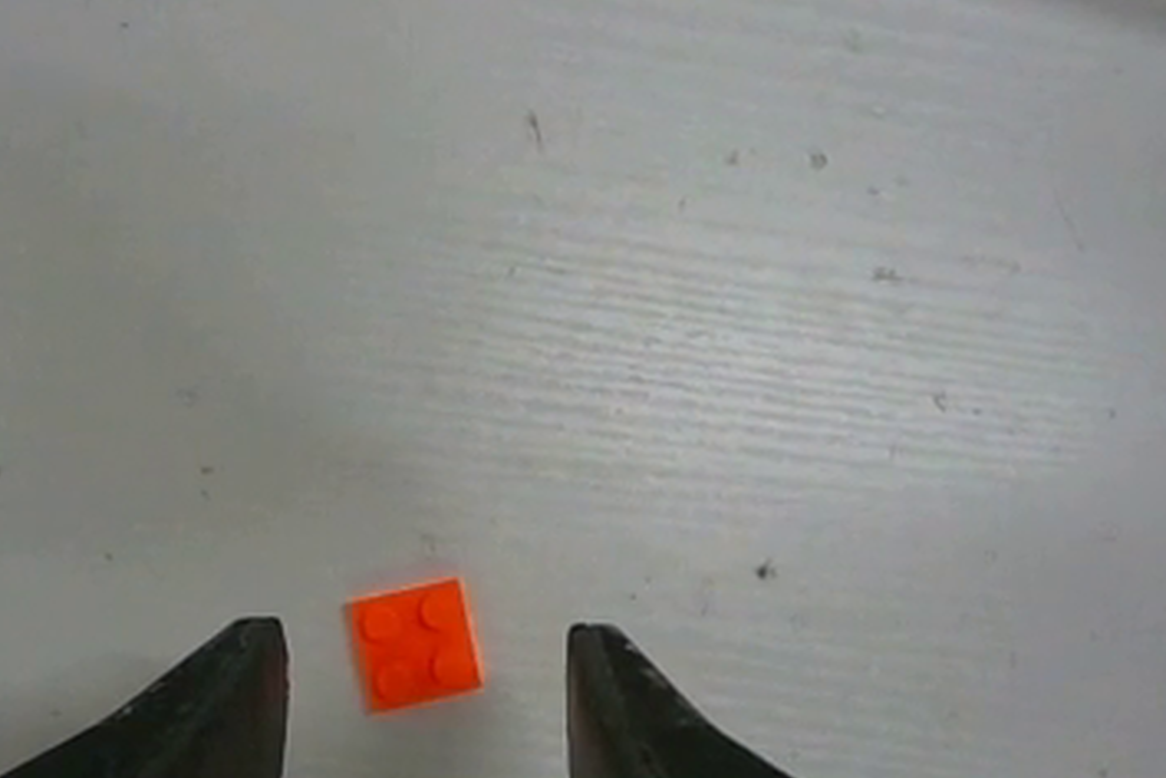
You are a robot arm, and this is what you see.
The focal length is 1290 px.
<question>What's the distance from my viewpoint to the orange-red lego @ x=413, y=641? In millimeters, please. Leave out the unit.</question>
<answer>182</answer>
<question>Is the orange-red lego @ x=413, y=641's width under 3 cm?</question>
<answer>Yes.</answer>
